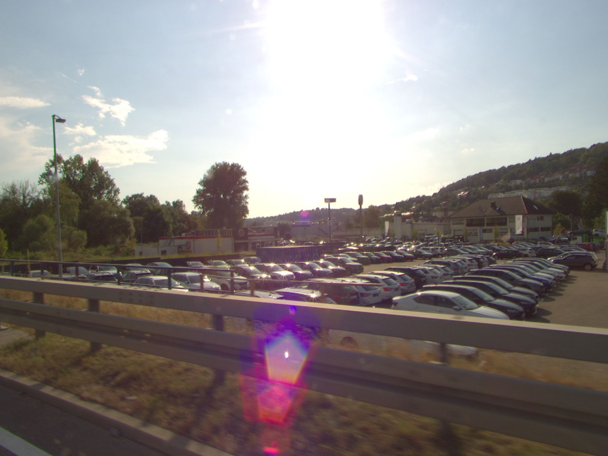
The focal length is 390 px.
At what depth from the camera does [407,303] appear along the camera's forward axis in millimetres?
16513

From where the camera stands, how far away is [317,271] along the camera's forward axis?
32526 millimetres

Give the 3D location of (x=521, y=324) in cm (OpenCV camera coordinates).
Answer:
(901, 384, 1629)

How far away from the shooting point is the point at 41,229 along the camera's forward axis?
2628 inches

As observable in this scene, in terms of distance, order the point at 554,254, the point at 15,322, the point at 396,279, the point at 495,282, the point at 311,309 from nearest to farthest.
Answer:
the point at 15,322 < the point at 311,309 < the point at 495,282 < the point at 396,279 < the point at 554,254

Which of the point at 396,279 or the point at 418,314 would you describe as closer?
the point at 418,314

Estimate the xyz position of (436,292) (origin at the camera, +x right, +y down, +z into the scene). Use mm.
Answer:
(5600, 2649, 16526)

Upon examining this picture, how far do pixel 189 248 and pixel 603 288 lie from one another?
2527 inches

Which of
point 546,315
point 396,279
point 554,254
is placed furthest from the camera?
point 554,254

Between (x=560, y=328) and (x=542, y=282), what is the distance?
10407mm

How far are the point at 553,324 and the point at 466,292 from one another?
155 inches

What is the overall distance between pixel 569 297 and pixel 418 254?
37.0m

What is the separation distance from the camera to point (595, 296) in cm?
2482

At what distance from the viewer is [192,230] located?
79.2 m

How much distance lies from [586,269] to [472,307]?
3337 centimetres

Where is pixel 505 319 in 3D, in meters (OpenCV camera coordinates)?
(7.55, 3.29, 14.69)

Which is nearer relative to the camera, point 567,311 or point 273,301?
point 273,301

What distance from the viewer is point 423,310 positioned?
52.4 feet

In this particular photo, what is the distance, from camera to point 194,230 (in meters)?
78.2

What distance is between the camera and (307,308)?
15591 millimetres

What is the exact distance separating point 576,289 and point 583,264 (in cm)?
1568

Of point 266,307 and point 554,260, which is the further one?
point 554,260

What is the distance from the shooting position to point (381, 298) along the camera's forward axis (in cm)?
2064
